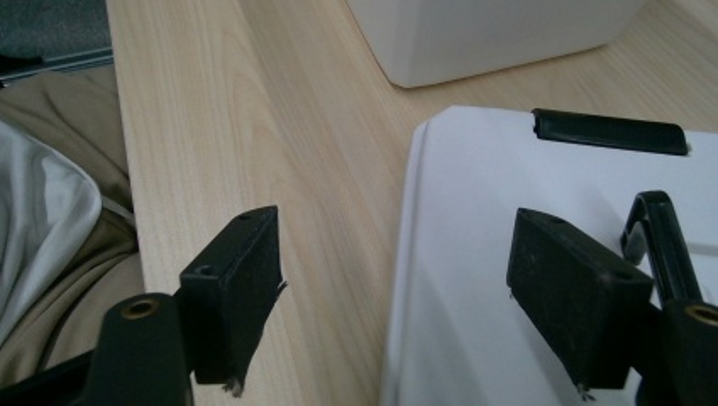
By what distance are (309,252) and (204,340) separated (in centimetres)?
10.3

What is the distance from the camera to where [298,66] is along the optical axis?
22.6cm

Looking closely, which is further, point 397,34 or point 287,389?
point 397,34

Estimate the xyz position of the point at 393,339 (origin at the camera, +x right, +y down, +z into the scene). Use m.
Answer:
(0.013, 0.051, 0.137)

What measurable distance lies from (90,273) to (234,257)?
0.839ft

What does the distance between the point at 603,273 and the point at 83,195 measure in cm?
32.4

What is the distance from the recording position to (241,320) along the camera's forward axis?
7.4cm

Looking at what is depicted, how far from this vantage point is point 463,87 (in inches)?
8.69

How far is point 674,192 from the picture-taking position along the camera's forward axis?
15.5 centimetres

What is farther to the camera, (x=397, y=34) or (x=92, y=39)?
(x=92, y=39)

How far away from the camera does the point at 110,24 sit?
0.24 m

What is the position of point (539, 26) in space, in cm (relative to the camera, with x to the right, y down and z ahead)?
(9.7, -9.5, 19.6)

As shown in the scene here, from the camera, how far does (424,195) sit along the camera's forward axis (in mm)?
155

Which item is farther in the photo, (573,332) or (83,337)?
(83,337)

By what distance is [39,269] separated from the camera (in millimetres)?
238

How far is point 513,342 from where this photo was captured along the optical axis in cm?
12.8

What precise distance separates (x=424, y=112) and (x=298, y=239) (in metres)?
0.10

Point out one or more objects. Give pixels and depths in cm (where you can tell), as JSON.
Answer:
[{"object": "counter", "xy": [254, 127], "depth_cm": 20.4}, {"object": "white lid", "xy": [500, 279]}, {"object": "black latch", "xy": [608, 131], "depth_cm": 16.7}]
